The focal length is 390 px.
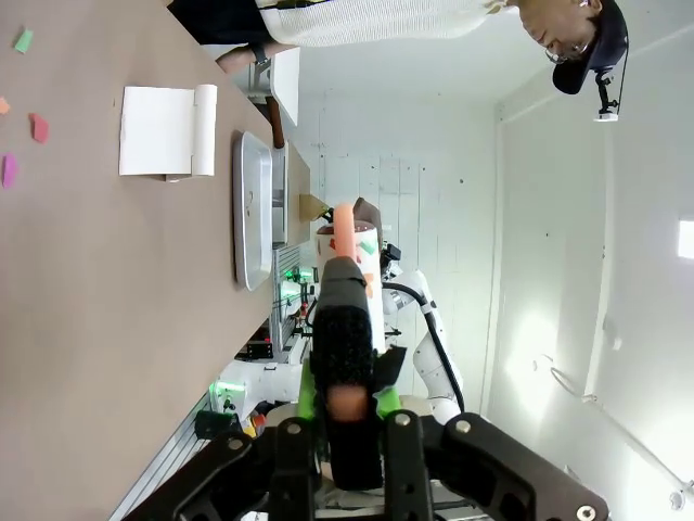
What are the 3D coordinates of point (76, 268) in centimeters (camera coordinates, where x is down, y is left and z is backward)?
(-1.1, 25.6, -29.9)

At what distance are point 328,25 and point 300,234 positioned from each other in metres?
2.092

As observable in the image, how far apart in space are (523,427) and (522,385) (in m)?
0.384

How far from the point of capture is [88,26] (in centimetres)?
25.4

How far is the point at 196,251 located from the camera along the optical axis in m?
0.611

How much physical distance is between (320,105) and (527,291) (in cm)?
277.9

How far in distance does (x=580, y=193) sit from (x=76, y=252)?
2.851 m

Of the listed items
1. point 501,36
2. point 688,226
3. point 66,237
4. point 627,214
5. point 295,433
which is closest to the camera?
point 295,433

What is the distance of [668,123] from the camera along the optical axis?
4.680 ft

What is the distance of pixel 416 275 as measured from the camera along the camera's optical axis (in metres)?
1.220

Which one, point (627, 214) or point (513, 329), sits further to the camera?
point (513, 329)

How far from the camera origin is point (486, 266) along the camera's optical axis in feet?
13.519

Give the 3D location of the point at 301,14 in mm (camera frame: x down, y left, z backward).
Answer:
(-477, 93, -590)

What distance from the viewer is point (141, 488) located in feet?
1.950

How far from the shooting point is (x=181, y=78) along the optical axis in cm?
48.7

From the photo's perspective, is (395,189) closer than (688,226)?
No

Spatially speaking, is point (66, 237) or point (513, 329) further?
point (513, 329)

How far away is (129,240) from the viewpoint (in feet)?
1.309

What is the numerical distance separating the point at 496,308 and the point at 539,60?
2632 millimetres

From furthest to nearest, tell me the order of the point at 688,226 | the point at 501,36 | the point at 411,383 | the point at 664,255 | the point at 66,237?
the point at 411,383
the point at 501,36
the point at 664,255
the point at 688,226
the point at 66,237

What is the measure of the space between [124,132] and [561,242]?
9.791 ft

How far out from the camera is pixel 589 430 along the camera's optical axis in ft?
7.054

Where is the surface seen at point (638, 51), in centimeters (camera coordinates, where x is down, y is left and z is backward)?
(-129.2, -160.8, -151.5)
